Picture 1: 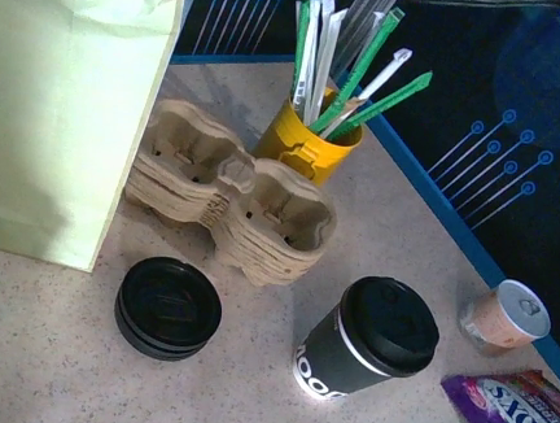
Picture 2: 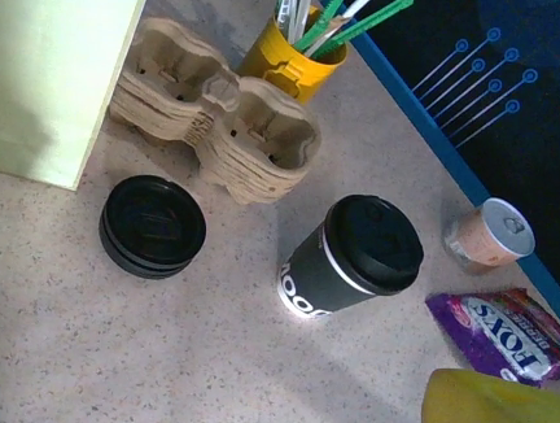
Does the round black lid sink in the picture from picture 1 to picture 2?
No.

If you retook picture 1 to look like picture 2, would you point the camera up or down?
Down.

